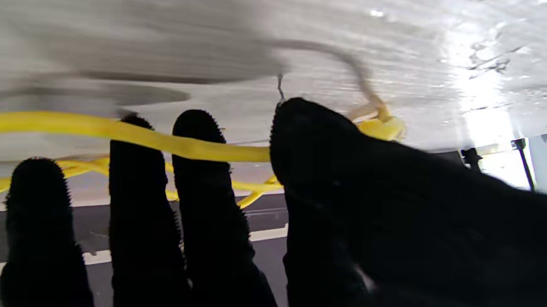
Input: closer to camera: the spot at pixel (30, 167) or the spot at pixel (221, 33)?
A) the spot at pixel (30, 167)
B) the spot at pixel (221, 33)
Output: B
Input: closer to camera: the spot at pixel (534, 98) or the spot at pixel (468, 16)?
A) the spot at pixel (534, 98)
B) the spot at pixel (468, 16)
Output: B
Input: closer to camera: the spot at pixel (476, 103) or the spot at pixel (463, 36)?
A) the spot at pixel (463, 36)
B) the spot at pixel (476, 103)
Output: A
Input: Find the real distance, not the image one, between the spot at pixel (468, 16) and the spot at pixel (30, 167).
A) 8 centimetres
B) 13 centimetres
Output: B
